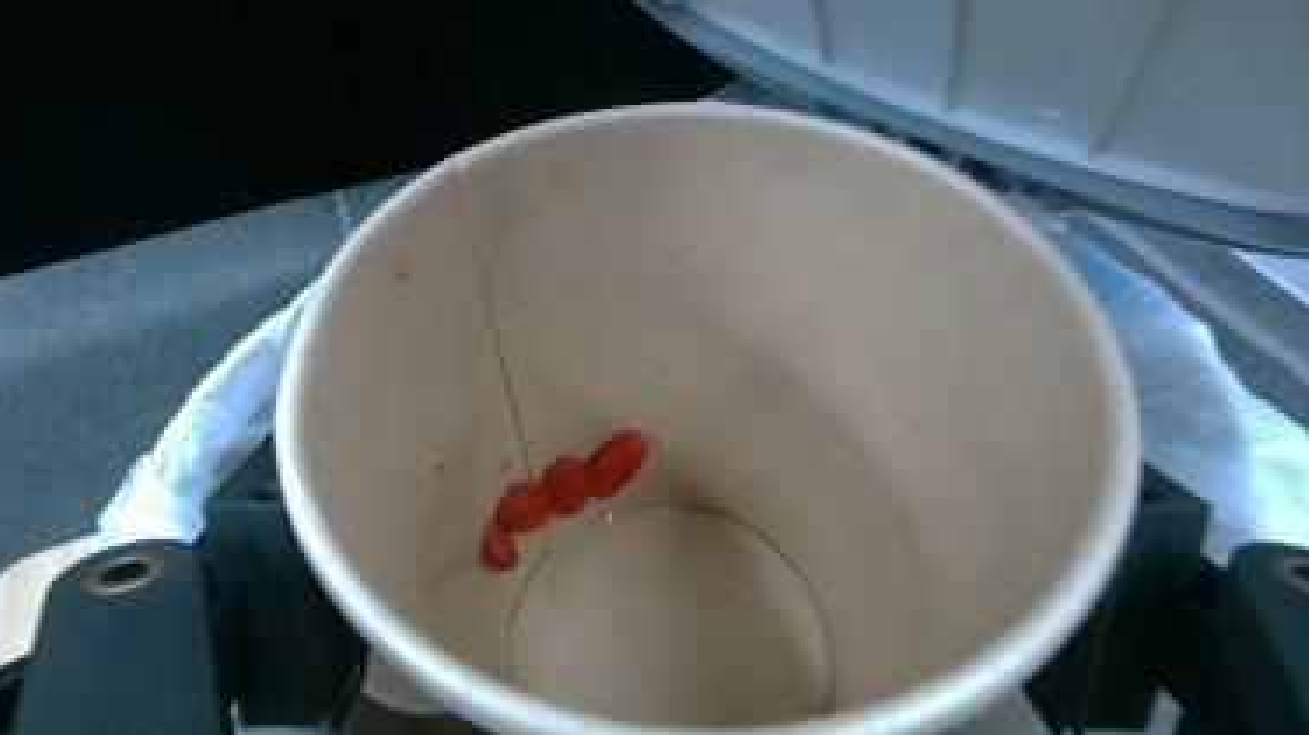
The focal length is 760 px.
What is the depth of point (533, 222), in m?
0.103
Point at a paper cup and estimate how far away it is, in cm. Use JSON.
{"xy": [834, 341], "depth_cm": 11.2}
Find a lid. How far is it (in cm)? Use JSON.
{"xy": [1044, 57], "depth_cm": 14.7}
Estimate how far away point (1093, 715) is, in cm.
7.5
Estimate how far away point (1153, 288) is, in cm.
17.0
